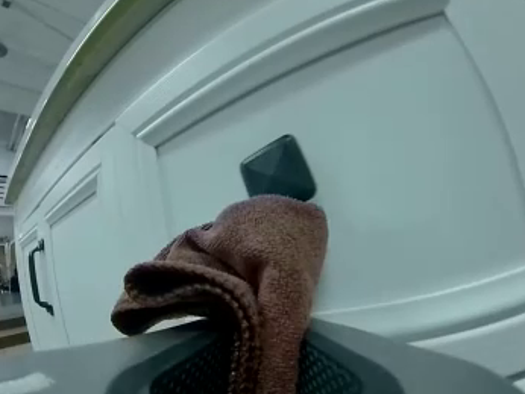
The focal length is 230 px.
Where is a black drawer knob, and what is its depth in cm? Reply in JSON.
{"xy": [278, 167], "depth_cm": 9.6}
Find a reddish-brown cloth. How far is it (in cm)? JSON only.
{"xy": [238, 293], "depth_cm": 7.6}
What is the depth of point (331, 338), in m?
0.08
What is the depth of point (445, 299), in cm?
7.8
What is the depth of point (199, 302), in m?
0.08
